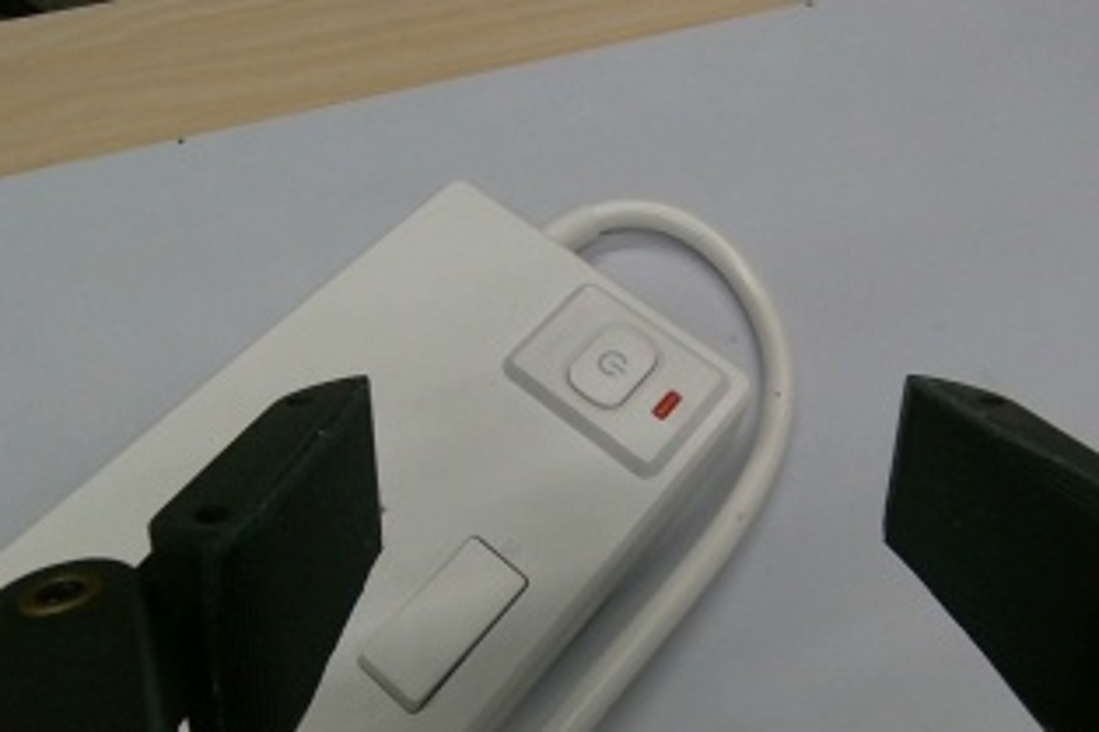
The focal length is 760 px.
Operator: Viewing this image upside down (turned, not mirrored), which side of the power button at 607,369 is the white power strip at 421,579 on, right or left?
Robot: right
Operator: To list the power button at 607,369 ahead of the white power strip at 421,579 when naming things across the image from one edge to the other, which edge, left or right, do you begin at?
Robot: right
